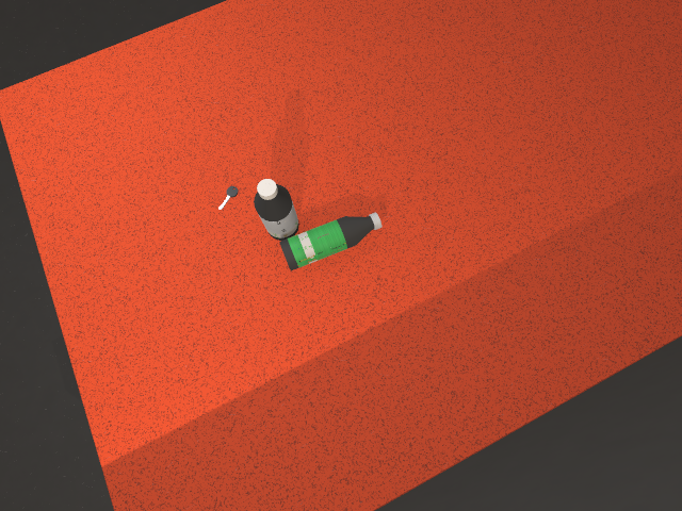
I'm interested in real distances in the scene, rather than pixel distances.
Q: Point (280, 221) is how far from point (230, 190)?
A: About 18 cm
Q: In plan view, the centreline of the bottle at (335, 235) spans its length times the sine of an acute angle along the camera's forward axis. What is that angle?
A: About 22 deg
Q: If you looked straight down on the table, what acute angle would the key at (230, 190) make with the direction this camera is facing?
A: About 35 deg
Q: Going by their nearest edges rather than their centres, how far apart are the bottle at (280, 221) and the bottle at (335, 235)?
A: About 1 cm
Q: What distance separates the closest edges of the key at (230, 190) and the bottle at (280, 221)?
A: About 8 cm
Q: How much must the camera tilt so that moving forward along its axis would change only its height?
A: About 18 deg
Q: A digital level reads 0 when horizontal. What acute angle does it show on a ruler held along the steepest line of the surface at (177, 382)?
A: About 0 deg
